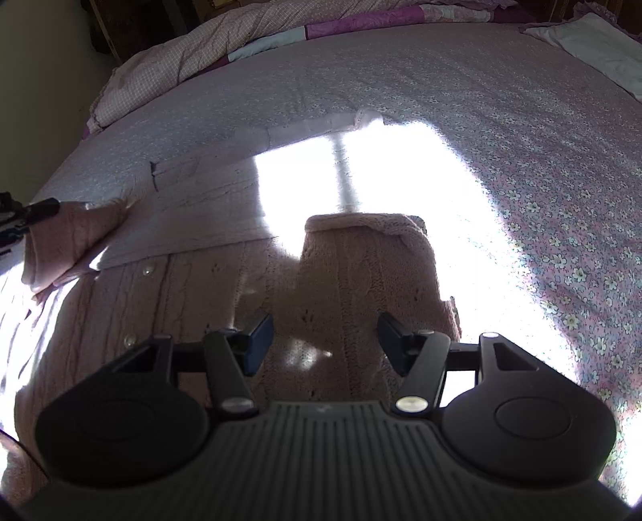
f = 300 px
* **the floral bedsheet located at x=562, y=224 z-depth:** 18 cm
* **range to the spot at pixel x=297, y=221:** 23 cm
